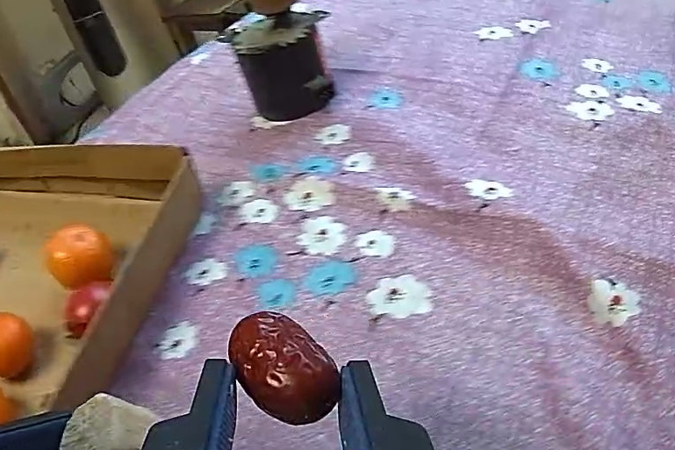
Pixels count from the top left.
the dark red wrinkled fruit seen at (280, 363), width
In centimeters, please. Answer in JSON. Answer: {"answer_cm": 1.9}
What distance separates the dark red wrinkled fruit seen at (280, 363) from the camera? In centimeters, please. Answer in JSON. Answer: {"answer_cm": 11.6}
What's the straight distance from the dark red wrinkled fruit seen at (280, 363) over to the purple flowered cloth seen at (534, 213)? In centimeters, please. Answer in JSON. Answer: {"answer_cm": 16.1}
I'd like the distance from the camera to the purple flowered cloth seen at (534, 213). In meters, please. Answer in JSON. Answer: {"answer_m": 0.224}
